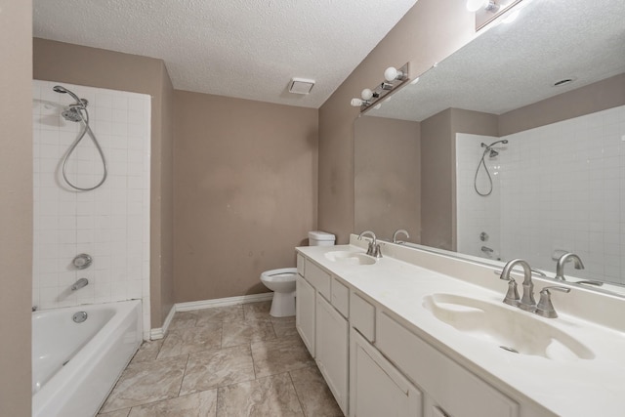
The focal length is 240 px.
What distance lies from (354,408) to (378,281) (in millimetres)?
576

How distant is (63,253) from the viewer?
1.83 metres

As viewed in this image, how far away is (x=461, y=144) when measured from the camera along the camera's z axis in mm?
1260

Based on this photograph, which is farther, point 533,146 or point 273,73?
point 273,73

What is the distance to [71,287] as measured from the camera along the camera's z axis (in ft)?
6.00

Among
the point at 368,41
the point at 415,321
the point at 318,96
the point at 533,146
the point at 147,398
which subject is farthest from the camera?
the point at 318,96

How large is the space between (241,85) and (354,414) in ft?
8.93

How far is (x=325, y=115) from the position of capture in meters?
2.79

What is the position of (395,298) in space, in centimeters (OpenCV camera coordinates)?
(32, 35, 94)

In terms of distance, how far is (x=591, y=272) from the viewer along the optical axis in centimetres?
81

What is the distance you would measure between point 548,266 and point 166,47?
2691 millimetres

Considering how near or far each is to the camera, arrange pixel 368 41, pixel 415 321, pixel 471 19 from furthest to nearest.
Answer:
pixel 368 41 > pixel 471 19 > pixel 415 321

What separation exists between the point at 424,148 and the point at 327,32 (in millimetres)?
1083

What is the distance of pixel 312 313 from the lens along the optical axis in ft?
5.38

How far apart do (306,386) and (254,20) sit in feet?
7.84

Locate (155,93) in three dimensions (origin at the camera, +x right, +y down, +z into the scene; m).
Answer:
(-1.31, -0.96, 2.01)

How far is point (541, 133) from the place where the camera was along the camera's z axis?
937 millimetres

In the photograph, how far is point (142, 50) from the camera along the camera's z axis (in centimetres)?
192

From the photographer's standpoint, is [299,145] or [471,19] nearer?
[471,19]

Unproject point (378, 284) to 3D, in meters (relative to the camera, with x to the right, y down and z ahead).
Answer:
(0.30, 0.35, 1.10)

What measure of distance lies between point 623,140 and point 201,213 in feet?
9.39

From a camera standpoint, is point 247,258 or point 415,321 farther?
point 247,258

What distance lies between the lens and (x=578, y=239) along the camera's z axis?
33.2 inches
